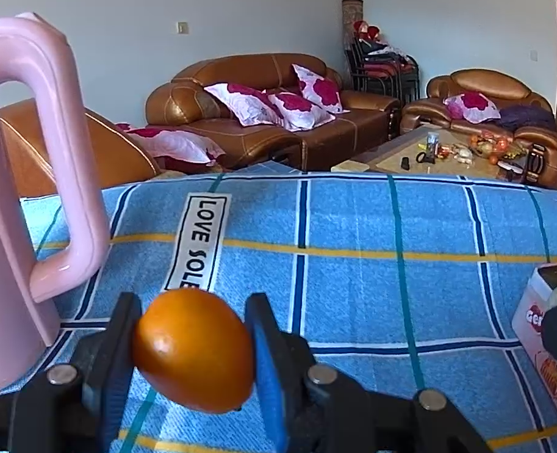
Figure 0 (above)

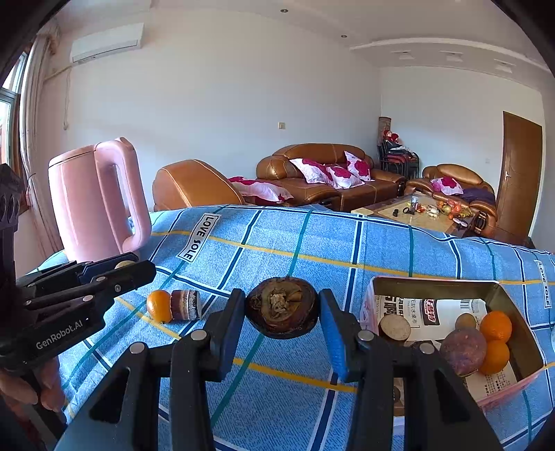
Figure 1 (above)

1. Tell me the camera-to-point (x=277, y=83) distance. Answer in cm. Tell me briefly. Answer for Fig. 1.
That's 218.7 centimetres.
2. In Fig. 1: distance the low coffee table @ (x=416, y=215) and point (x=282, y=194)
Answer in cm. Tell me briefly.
Roughly 105.2 centimetres in a straight line.
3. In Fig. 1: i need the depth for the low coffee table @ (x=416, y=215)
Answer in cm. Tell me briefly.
It's 138.6 centimetres away.
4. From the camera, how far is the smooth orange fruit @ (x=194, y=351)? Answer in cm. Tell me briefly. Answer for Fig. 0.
Around 9.3 centimetres.
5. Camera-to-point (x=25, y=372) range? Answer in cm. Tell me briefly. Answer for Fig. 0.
18.7 centimetres from the camera.
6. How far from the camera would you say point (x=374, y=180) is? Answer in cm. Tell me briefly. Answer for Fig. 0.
Somewhere near 32.7 centimetres.
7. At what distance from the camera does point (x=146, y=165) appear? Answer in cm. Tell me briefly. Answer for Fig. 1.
173.2 centimetres.
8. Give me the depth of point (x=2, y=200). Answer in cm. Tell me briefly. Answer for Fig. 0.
Close to 16.6 centimetres.
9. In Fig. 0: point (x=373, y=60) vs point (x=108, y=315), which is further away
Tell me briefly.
I'd go with point (x=373, y=60).
